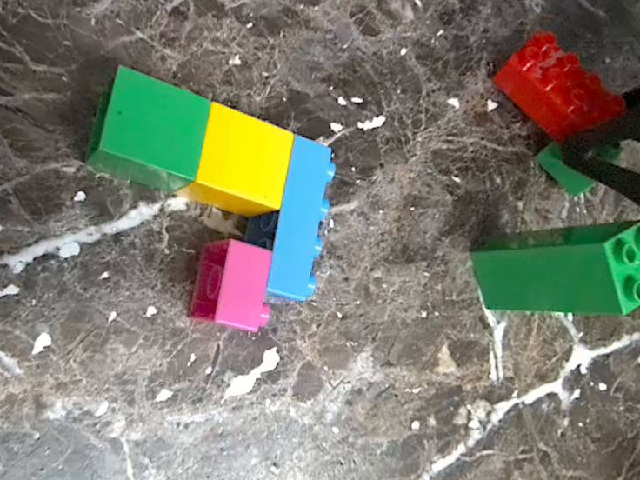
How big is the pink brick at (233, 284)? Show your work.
Real size ≈ 3.2 cm
Edge pixels: (226, 326), (242, 242)
Size in the image = √((242 − 226)² + (326 − 242)²) = 86 px
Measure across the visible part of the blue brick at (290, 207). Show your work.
Real size ≈ 6.3 cm
Edge pixels: (275, 296), (303, 138)
Size in the image = √((303 − 275)² + (296 − 138)²) = 160 px
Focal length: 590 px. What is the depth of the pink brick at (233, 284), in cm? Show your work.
Depth = focal length × real size / size in the image = 590 × 3.2 / 86 = 22.0 cm
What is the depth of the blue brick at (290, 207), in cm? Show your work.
Depth = focal length × real size / size in the image = 590 × 6.3 / 160 = 23.2 cm
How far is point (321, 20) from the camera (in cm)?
29.4
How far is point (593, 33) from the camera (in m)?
0.377
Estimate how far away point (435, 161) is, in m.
0.317
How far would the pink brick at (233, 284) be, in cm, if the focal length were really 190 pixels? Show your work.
Depth = focal length × real size / size in the image = 190 × 3.2 / 86 = 7.1 cm
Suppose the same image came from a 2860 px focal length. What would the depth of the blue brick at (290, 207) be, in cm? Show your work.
Depth = focal length × real size / size in the image = 2860 × 6.3 / 160 = 112.6 cm
